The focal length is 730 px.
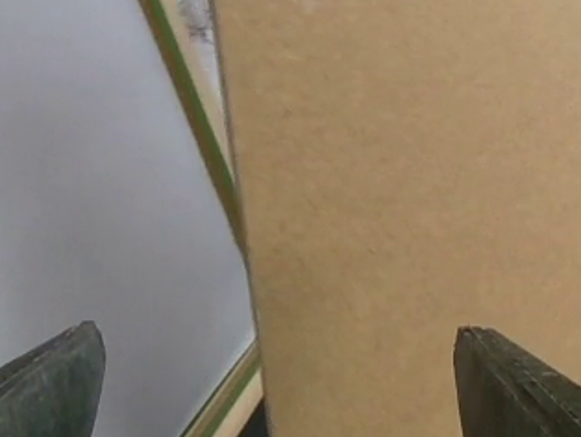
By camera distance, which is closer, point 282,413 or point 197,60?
point 282,413

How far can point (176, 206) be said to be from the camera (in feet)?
1.411

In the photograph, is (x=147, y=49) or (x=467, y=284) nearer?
(x=467, y=284)

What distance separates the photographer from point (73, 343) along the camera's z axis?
0.132m

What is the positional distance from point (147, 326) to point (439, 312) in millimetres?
217

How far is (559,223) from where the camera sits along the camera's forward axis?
0.793 ft

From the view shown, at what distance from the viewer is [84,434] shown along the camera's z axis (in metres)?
0.138

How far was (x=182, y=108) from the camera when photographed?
453 mm

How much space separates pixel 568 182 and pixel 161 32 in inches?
11.11

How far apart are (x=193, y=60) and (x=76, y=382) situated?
0.343 metres

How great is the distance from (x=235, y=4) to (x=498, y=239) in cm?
12.1

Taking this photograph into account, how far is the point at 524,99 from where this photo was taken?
20.2cm

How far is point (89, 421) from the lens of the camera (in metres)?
0.141

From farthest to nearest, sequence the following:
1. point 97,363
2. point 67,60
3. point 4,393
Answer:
1. point 67,60
2. point 97,363
3. point 4,393

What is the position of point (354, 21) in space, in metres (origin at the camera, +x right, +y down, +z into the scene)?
(0.013, -0.040, 0.150)

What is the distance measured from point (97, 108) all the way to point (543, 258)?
0.247 m

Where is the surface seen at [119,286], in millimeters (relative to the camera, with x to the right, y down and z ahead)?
(-88, 35, 374)

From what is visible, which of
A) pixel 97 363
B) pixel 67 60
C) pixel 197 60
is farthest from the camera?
pixel 197 60

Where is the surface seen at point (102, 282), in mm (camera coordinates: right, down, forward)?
(-94, 32, 364)

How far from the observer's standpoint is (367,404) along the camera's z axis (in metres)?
0.199

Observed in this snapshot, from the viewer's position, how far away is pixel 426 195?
186 mm

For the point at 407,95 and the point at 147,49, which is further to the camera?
the point at 147,49

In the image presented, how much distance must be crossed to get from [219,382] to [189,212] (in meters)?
0.104
